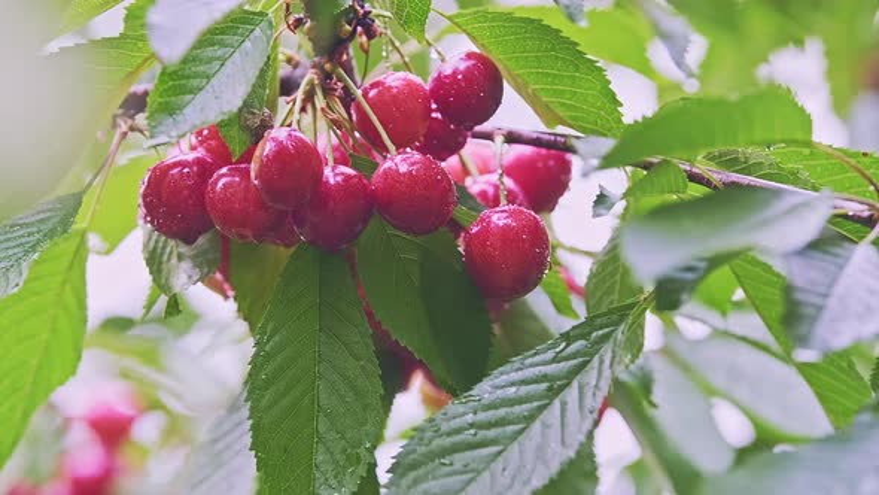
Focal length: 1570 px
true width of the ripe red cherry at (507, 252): 21 millimetres.
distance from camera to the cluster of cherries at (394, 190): 377 millimetres.
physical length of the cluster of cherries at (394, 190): 106 millimetres.
